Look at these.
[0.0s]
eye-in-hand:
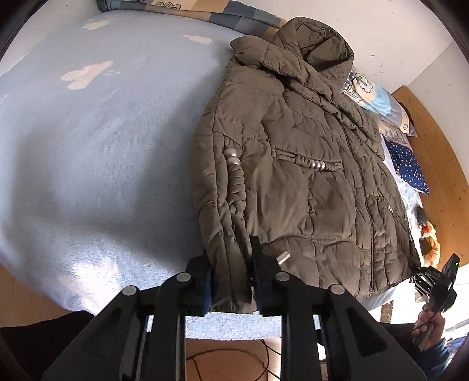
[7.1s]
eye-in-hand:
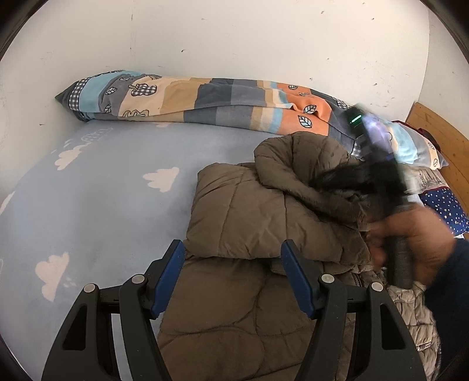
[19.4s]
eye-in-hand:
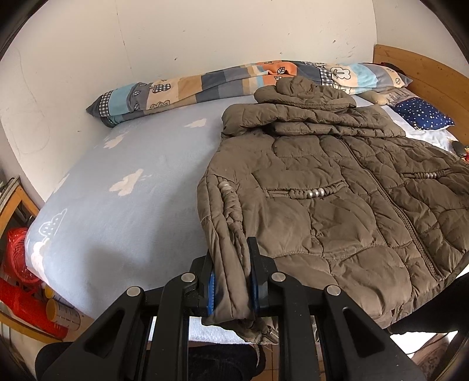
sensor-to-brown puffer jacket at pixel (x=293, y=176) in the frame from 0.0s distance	17.2 centimeters
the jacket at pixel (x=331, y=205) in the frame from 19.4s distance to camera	19.4 centimeters
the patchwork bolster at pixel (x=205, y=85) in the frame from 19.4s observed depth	68.9 centimeters
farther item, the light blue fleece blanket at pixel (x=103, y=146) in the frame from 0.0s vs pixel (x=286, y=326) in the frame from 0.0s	the light blue fleece blanket at pixel (x=103, y=146) in the frame from 0.0s
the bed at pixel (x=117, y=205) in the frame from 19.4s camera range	30.9 centimeters
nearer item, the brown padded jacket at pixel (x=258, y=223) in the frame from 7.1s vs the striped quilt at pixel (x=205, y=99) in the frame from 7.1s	the brown padded jacket
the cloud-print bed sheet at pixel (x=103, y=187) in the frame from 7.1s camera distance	30.1 centimeters
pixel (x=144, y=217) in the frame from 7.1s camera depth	26.6 centimeters
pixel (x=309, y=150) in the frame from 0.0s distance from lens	20.2 centimeters
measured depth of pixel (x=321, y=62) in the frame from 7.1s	67.3 centimeters
